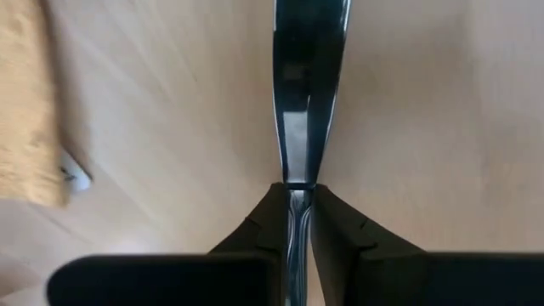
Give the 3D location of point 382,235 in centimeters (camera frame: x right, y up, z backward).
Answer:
(2.6, -2.0, -6.5)

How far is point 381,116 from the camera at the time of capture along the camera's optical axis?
9.9cm

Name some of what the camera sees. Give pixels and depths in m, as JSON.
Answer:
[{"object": "wide part narrows", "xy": [296, 189], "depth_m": 0.101}]

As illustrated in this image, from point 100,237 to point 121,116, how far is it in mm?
77

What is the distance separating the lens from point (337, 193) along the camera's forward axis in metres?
0.119

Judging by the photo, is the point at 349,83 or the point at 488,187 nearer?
the point at 349,83

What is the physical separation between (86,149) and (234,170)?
2.41 inches

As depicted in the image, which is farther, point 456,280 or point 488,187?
point 488,187

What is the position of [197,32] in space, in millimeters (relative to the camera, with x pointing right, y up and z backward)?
(-23, 38, -86)

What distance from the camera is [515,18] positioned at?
8.0 centimetres

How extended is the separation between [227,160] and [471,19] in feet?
0.307

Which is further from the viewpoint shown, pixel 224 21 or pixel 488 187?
pixel 488 187

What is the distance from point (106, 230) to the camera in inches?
5.48

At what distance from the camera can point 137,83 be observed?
0.096 m

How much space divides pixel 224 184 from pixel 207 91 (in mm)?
42

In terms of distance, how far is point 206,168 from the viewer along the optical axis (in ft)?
0.378

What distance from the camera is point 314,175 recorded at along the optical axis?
0.099 meters

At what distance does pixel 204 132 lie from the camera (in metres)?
0.106
